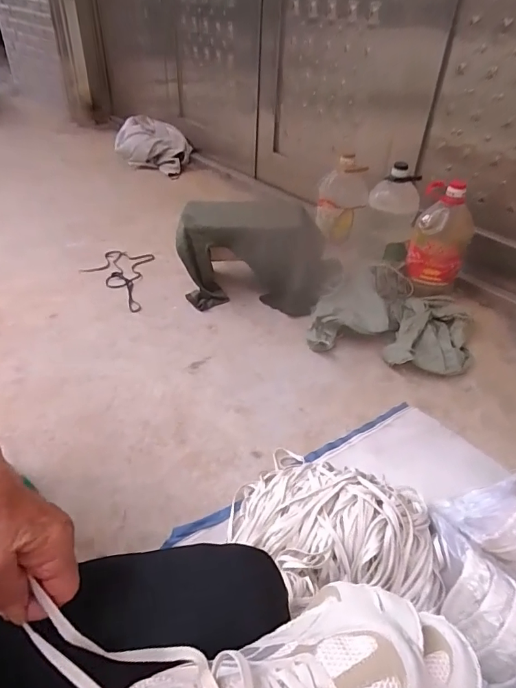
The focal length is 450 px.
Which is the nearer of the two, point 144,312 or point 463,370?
point 463,370

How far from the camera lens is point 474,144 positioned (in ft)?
4.455

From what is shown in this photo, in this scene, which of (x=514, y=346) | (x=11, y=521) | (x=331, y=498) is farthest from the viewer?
(x=514, y=346)

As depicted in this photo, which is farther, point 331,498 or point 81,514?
point 81,514

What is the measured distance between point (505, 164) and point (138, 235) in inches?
46.32

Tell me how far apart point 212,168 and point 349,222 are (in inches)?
37.58

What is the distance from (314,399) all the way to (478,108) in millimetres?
961

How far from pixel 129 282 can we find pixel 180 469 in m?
0.742

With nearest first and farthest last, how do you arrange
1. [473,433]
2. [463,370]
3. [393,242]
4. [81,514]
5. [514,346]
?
[81,514], [473,433], [463,370], [514,346], [393,242]

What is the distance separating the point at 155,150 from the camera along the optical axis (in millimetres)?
2155

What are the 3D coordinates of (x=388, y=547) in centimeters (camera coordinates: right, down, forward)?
(19.3, 30.0, 64.7)

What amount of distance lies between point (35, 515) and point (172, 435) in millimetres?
746

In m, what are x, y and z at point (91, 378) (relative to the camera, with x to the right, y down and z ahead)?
(-0.426, 0.090, 1.161)

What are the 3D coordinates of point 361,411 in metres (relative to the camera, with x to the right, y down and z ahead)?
(0.240, 0.158, 1.042)

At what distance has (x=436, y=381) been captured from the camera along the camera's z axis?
3.639 ft

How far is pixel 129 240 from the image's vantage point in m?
1.643

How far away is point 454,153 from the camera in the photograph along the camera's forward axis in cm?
140.9

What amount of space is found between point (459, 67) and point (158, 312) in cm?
109.4

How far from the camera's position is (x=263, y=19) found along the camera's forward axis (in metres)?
2.313

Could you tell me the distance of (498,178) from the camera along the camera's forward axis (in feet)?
4.407

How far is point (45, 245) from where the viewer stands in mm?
1630

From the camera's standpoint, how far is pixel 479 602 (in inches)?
22.89

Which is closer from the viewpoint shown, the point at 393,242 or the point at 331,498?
the point at 331,498
